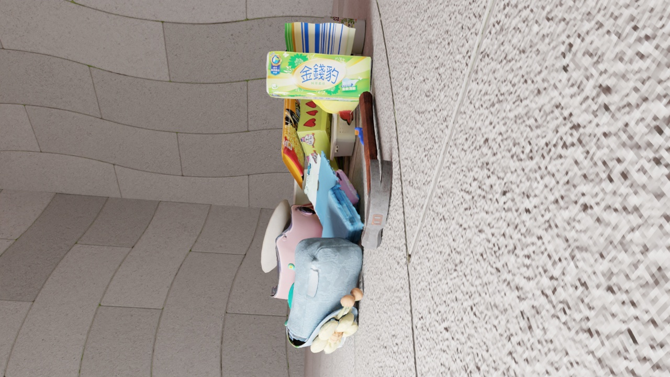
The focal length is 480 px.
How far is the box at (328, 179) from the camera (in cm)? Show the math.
Opposite edges: (321, 152), (352, 205)
Real size ≈ 13.0 cm
Apparent size = √((352 − 321)² + (205 − 152)²) = 61 px
Distance from the camera = focal length × real size / apparent size = 480 × 13.0 / 61 = 102.3 cm
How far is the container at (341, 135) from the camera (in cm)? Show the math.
Opposite edges: (335, 113), (333, 159)
Real size ≈ 10.6 cm
Apparent size = √((335 − 333)² + (159 − 113)²) = 46 px
Distance from the camera = focal length × real size / apparent size = 480 × 10.6 / 46 = 110.6 cm
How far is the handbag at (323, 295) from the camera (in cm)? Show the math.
Opposite edges: (323, 237), (309, 346)
Real size ≈ 18.4 cm
Apparent size = √((323 − 309)² + (346 − 237)²) = 110 px
Distance from the camera = focal length × real size / apparent size = 480 × 18.4 / 110 = 80.3 cm
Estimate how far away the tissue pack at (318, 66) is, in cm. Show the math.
Opposite edges: (265, 63), (370, 62)
Real size ≈ 20.0 cm
Apparent size = √((370 − 265)² + (63 − 62)²) = 105 px
Distance from the camera = focal length × real size / apparent size = 480 × 20.0 / 105 = 91.4 cm
